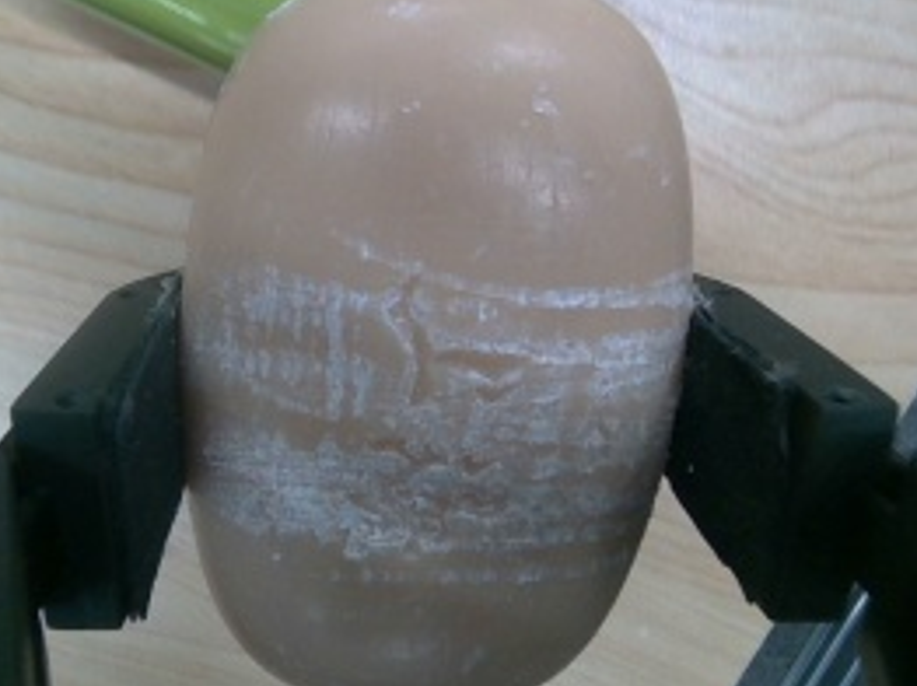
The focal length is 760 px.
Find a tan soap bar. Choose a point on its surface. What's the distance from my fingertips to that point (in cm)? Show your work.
Where the fingertips would meet: at (436, 344), depth ≈ 11.2 cm
Tan soap bar: at (435, 278), depth ≈ 7.2 cm
Ahead = object depth - fingertip depth = 7.2 - 11.2 = -4.0 cm
Right of the fingertips ≈ -0.3 cm
Down from the fingertips ≈ -0.9 cm
Total distance = sqrt(ahead^2 + right^2 + down^2) = sqrt((-4.0)^2 + (-0.3)^2 + (-0.9)^2) = 4.1 cm
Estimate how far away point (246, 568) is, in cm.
8.3
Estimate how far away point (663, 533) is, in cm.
17.1
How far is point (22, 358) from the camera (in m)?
0.16
